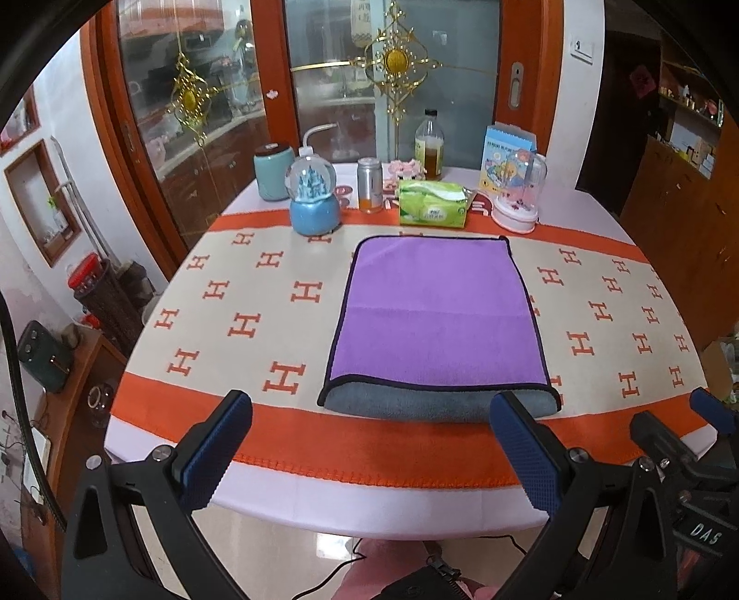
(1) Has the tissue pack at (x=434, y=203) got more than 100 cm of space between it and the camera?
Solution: nope
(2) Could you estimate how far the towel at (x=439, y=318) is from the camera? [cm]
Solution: 39.3
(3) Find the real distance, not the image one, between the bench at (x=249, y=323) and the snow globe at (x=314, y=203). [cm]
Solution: 24.6
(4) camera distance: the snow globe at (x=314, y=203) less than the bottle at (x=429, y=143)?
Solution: yep
